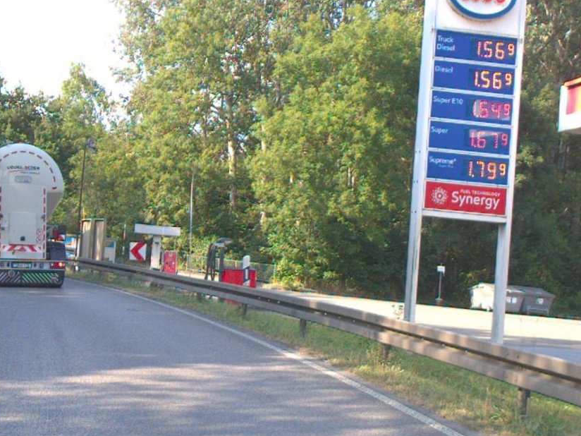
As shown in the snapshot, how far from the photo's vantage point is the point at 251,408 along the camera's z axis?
1039 centimetres

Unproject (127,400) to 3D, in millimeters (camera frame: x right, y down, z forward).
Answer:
(-1521, 1630, 10571)

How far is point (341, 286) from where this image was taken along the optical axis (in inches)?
2533

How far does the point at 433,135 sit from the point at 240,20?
5251 cm

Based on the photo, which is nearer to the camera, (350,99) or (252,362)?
(252,362)

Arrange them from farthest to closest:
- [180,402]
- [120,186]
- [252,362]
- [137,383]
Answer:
[120,186] → [252,362] → [137,383] → [180,402]

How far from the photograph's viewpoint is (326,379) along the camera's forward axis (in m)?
12.6

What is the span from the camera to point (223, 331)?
18.5 m

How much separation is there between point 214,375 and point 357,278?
168 ft

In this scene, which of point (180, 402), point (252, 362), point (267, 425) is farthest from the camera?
point (252, 362)

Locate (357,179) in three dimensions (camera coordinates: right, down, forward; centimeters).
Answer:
(350, -194, 6139)

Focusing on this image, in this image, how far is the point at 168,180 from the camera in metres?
68.3

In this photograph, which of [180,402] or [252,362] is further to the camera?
[252,362]

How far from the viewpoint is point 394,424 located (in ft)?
31.7

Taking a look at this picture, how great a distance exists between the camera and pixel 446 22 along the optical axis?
20.2m

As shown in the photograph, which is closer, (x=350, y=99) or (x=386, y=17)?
(x=350, y=99)

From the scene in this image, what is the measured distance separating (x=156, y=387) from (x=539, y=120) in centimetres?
5443

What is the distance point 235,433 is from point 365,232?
175 ft

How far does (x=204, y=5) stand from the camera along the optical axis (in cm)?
7188

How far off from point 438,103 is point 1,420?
12.5 meters

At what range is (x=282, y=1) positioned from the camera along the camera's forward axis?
72165 mm

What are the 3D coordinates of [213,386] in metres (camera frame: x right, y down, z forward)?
(-0.79, 1.67, 11.83)

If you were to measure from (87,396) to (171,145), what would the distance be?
200 ft
